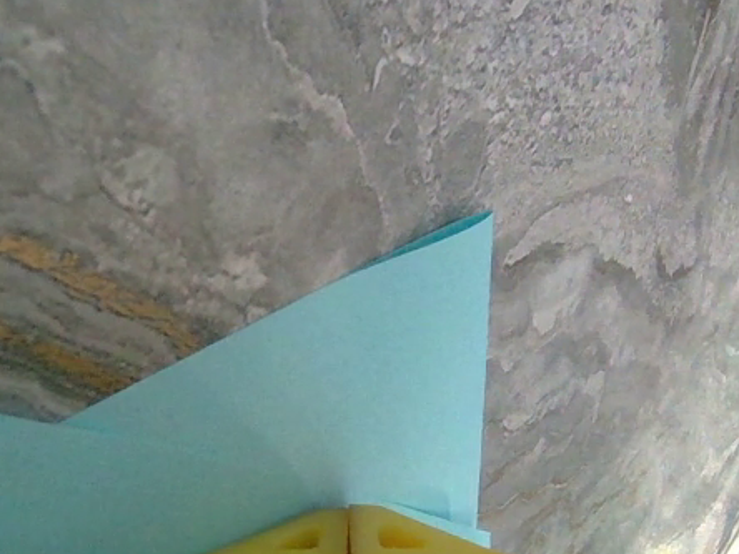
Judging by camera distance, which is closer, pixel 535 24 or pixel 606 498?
pixel 535 24

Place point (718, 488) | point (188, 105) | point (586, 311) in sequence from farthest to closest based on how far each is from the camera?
point (718, 488) > point (586, 311) > point (188, 105)

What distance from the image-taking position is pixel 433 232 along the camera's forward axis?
9.2 centimetres

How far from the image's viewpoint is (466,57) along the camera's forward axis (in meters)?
0.088

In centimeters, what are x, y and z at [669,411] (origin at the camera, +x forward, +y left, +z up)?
(23.7, -10.7, -4.8)

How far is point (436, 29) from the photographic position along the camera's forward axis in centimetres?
8.1

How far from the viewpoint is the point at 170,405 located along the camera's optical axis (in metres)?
0.064

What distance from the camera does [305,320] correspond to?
76 millimetres

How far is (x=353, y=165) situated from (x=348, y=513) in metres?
0.045

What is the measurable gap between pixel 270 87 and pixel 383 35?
0.69 inches

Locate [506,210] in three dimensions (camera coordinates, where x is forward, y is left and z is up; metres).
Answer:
(0.107, -0.022, 0.011)

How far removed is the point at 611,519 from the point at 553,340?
110 mm

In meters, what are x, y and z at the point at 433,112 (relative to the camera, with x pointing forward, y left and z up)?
(0.085, -0.008, 0.021)

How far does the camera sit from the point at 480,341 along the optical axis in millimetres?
107

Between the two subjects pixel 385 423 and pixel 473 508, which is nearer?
pixel 385 423

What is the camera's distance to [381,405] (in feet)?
0.298

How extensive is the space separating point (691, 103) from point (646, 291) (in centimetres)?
4.8

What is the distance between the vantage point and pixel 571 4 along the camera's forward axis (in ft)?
0.345

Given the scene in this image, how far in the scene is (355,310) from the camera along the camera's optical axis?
82mm

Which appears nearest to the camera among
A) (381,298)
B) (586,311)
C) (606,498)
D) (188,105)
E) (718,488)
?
(188,105)
